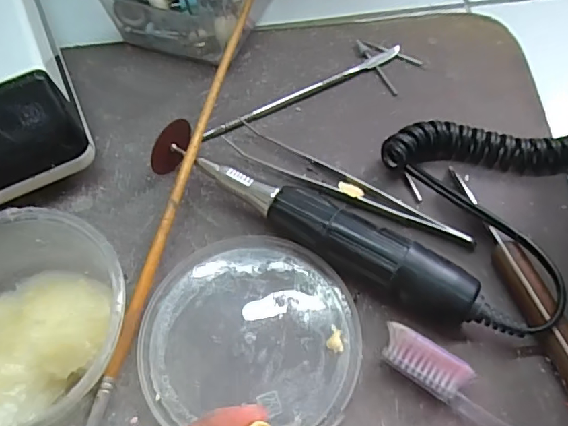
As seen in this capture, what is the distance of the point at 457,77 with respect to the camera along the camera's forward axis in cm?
31.2

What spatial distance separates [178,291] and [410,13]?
9.43 inches

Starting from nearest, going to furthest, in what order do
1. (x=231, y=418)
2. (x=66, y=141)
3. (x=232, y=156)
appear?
(x=231, y=418)
(x=66, y=141)
(x=232, y=156)

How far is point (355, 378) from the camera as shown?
23.3 cm

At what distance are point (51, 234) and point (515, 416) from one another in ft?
0.825

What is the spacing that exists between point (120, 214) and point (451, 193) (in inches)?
7.09

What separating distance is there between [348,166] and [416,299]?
0.295 ft

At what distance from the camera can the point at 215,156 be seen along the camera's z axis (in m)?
0.296

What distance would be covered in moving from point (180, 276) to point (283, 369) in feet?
0.233

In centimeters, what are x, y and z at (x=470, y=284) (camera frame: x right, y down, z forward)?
(8.4, 3.2, 22.8)

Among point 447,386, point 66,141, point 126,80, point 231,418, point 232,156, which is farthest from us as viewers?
point 126,80

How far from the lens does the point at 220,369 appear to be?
0.788ft

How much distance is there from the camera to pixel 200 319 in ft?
0.824

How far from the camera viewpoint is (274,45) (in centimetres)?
33.2

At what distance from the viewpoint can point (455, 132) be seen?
10.81 inches

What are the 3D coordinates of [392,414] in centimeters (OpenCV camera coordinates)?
(4.9, 9.1, 22.9)

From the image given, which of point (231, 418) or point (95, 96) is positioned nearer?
point (231, 418)

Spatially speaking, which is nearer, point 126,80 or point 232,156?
point 232,156

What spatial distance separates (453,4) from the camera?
342 millimetres

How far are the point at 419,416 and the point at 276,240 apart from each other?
10.8 cm

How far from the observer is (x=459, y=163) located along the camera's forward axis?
0.285m

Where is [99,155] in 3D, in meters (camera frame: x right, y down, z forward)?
(-0.109, -0.034, 0.298)

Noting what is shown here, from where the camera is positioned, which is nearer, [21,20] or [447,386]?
[447,386]
